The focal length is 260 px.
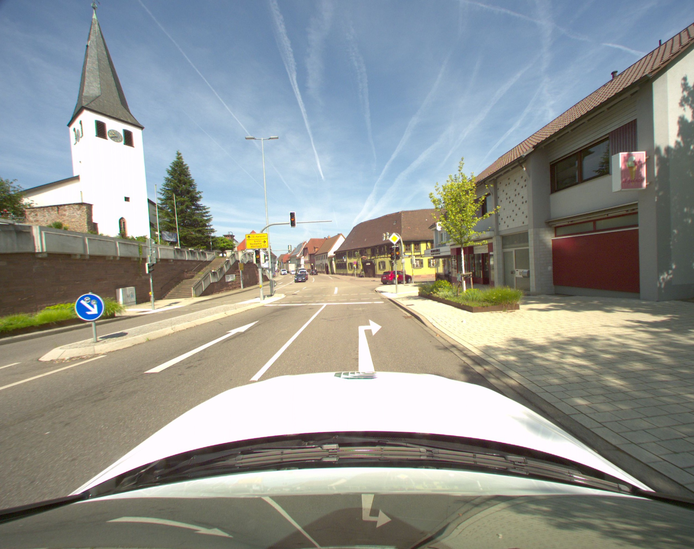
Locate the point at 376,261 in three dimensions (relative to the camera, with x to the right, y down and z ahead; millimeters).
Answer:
(4741, -2234, 49893)

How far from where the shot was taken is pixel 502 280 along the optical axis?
45.6ft

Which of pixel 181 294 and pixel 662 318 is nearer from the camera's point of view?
pixel 662 318

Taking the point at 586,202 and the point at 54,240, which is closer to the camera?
the point at 586,202

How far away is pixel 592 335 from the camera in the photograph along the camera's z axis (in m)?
5.05

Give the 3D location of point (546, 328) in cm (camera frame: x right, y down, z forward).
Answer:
(439, 124, 586)

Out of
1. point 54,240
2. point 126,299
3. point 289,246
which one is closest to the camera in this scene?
point 54,240

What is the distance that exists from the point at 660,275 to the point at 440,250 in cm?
1817

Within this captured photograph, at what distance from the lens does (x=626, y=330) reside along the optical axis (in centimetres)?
517

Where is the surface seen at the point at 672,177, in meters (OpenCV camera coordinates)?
(9.49, -2.79, 7.67)

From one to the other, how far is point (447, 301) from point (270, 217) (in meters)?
15.6

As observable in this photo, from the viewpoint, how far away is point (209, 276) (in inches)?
1055

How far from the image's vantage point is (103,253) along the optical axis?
16.4 metres

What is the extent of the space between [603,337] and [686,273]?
613 cm

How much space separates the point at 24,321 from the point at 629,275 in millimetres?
21188

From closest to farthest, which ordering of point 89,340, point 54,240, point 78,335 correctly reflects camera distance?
point 89,340, point 78,335, point 54,240

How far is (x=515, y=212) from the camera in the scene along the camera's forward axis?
1230 centimetres

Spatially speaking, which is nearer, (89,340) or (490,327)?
(490,327)

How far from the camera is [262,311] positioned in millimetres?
11841

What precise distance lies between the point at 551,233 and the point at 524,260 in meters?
1.49

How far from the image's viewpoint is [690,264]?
25.5 feet

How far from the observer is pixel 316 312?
10.8 meters

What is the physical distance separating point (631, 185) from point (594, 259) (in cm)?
255
